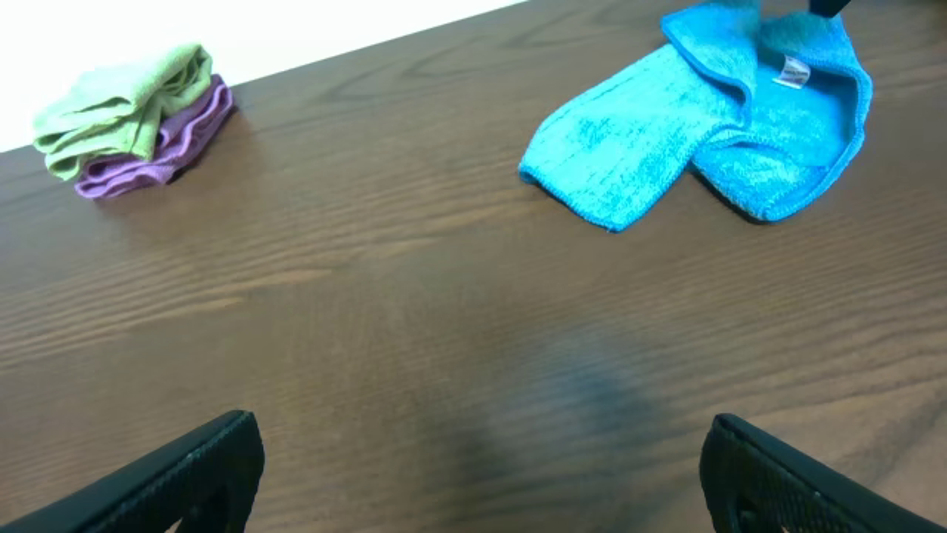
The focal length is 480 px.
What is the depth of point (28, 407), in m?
0.285
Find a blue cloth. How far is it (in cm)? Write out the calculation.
Location: (696, 105)
Edges: (544, 122), (867, 103)
Size in the image = √((867 − 544)² + (122 − 103)²) = 324 px
Physical size ≈ 20.3 cm
Depth = focal length × physical size ÷ size in the image = 480 × 20.3 ÷ 324 = 30.1 cm
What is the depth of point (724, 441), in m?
0.088
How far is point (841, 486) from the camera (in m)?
0.065
